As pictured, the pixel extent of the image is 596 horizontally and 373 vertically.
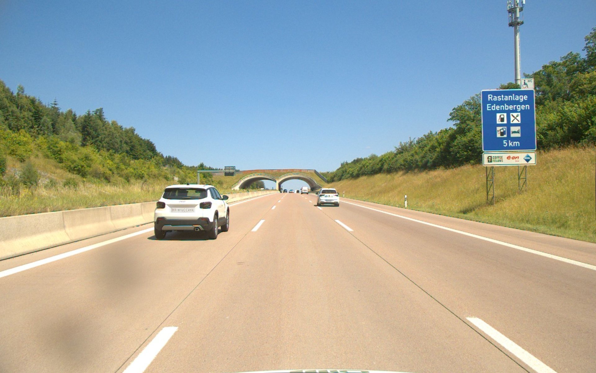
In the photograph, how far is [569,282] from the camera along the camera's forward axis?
27.3ft

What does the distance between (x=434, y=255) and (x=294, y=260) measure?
3.38 metres

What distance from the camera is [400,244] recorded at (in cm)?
1378

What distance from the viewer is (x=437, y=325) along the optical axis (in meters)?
5.72

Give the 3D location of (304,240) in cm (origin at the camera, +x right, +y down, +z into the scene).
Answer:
(6, 157, 1451)

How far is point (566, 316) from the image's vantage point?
6.08 meters

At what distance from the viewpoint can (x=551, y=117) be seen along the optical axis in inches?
1499

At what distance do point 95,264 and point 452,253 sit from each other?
25.9 feet

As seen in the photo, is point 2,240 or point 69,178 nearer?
point 2,240

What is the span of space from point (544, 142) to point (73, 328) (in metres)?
38.5

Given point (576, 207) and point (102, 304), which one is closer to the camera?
point (102, 304)

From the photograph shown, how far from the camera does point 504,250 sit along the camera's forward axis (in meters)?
12.5

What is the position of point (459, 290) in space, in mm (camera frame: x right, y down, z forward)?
(2379, 1543, 7621)

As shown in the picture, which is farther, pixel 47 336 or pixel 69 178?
pixel 69 178

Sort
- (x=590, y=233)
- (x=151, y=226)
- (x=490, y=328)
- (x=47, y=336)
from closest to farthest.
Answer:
(x=47, y=336) < (x=490, y=328) < (x=151, y=226) < (x=590, y=233)

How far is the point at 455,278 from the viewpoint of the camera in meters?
8.62

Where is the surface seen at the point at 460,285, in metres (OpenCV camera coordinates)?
(2.50, 1.54, 7.96)

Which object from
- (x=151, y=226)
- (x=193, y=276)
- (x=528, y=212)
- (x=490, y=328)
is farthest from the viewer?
(x=528, y=212)

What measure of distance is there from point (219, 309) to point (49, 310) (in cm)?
211

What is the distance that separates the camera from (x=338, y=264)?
32.8 ft

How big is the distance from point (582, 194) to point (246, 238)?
17559mm

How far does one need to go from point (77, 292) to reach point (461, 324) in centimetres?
531

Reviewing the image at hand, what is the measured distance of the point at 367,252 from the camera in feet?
39.3
